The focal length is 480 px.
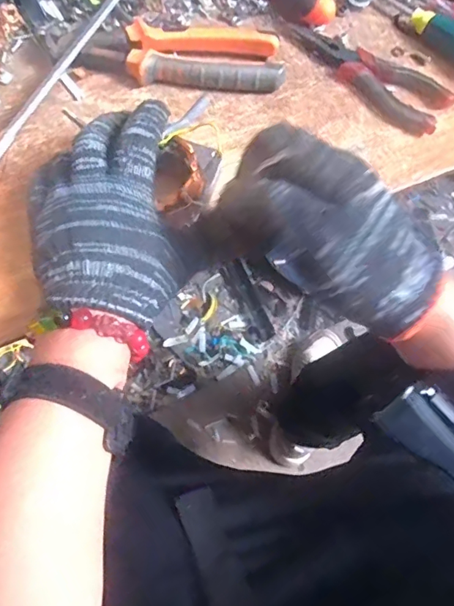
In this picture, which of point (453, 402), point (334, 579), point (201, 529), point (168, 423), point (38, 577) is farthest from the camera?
point (168, 423)

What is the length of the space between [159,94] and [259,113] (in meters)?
0.087

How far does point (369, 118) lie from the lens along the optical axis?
1.351 ft

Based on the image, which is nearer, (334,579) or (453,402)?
(453,402)

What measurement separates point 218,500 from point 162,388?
0.611 m

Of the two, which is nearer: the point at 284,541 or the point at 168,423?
the point at 284,541

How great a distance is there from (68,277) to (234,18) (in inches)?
11.86

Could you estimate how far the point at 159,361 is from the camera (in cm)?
106.3

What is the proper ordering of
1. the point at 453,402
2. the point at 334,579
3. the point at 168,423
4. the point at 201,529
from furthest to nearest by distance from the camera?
the point at 168,423 → the point at 201,529 → the point at 334,579 → the point at 453,402

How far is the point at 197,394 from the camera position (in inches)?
39.08

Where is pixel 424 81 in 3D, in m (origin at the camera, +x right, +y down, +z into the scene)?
(0.172, -0.193, 0.415)

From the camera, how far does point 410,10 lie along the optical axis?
44.4cm

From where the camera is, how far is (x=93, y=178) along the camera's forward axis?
299mm

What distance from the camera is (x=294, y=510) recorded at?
0.420m

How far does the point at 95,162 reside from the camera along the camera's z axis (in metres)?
0.301

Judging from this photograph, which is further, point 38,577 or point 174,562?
point 174,562

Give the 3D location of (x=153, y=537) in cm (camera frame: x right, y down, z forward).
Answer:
(-6.3, 19.7, 42.2)

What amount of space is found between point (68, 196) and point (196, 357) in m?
0.783

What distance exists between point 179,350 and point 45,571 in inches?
33.21

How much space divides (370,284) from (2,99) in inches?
13.16

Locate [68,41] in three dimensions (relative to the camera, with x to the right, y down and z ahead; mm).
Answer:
(-133, -218, 388)

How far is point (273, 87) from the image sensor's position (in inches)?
15.69

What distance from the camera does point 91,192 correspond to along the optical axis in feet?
0.964
